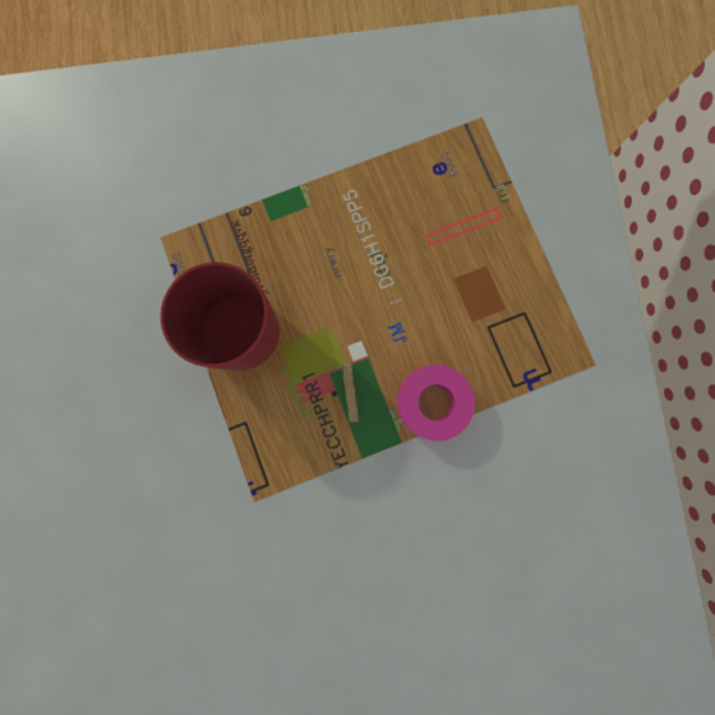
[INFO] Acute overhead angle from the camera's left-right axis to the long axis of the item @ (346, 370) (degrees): 82°
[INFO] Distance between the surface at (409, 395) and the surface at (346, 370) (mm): 59 millimeters
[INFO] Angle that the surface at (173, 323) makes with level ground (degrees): 88°
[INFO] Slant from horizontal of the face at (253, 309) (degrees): 0°
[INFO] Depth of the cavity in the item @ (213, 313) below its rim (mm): 75 millimeters
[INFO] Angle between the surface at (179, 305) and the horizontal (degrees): 87°
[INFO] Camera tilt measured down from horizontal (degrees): 83°
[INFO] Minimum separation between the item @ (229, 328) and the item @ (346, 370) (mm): 63 millimeters
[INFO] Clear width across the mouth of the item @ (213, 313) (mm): 77 millimeters
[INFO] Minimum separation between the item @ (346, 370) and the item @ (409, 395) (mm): 36 millimeters
